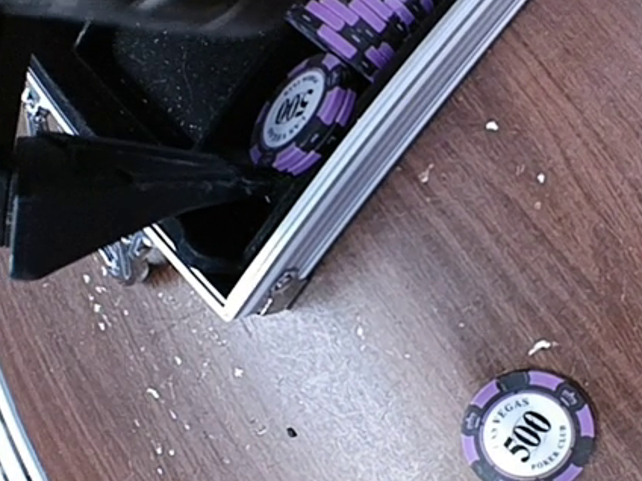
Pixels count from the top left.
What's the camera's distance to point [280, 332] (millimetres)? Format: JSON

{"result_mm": 172}

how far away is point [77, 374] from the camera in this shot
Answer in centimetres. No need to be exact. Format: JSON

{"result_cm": 22}

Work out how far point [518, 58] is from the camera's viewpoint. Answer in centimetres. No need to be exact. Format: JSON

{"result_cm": 14}

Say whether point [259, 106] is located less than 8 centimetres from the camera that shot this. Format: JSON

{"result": false}

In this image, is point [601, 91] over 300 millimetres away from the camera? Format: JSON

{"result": false}

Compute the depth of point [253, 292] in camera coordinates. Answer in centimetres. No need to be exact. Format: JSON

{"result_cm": 14}

